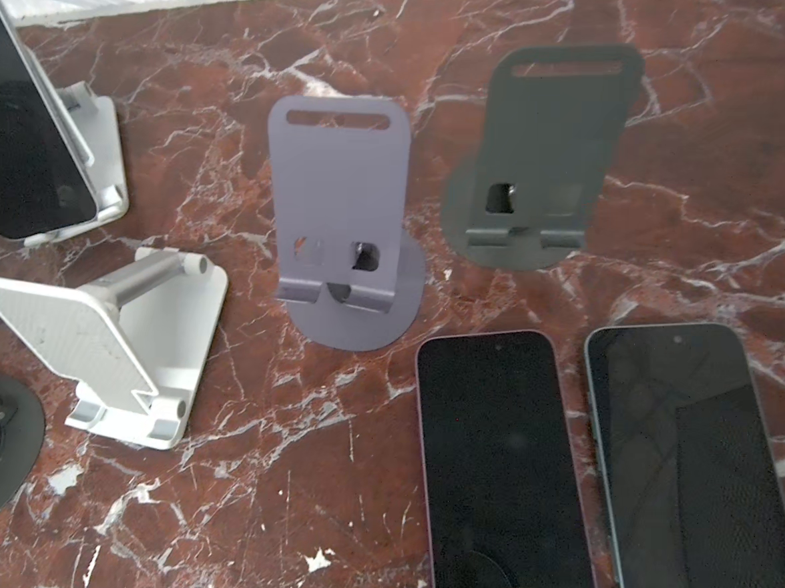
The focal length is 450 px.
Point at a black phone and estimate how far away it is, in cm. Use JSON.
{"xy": [504, 506], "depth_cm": 21.7}
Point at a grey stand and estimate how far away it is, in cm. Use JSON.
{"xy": [353, 264], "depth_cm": 21.6}
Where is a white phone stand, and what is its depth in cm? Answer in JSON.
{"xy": [130, 364], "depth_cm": 21.4}
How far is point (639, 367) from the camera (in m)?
0.226
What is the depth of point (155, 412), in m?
0.252
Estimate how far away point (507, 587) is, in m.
0.206
